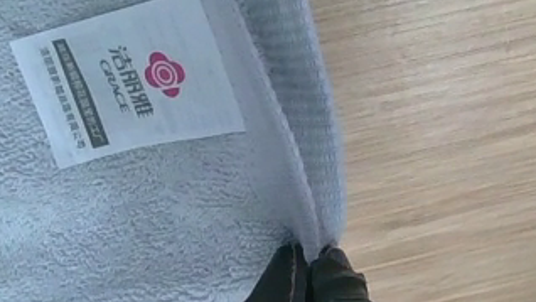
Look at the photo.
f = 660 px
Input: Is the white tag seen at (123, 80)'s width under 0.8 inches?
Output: Nope
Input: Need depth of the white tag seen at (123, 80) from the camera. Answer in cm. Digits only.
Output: 16.0
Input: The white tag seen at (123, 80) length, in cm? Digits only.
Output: 4.8
